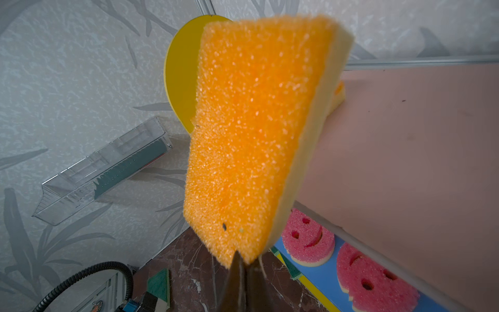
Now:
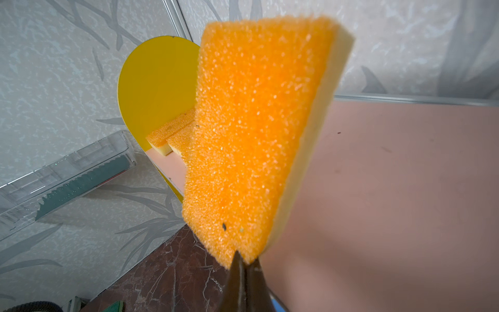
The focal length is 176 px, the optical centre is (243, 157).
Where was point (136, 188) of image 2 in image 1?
[171, 170]
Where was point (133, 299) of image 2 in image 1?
[177, 267]
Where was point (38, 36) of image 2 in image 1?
[79, 29]
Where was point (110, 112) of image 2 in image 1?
[144, 99]
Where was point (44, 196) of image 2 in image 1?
[97, 179]
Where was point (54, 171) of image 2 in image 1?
[102, 157]
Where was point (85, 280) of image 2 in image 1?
[134, 251]
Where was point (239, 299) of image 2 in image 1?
on the gripper
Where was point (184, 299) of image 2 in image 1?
[223, 268]
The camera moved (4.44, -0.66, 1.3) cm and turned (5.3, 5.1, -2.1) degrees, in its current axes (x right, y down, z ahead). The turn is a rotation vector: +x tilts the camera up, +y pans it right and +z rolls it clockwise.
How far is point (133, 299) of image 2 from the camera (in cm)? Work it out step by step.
In image 1: (177, 267)
Lens distortion: small, but non-square pixels can throw off triangulation
Estimated depth ≈ 54.4 cm
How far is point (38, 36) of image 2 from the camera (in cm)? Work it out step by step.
In image 1: (79, 29)
Lens distortion: small, but non-square pixels can throw off triangulation
Estimated depth ≈ 40.6 cm
